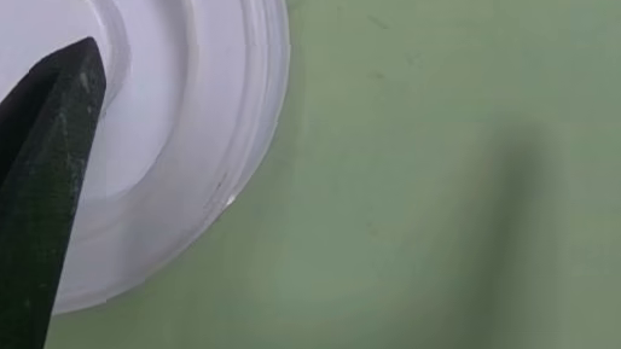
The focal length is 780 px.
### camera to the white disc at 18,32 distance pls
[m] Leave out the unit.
0.165

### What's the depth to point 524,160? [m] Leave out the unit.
0.179

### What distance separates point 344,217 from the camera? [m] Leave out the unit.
0.187

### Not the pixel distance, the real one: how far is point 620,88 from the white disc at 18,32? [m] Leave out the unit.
0.133

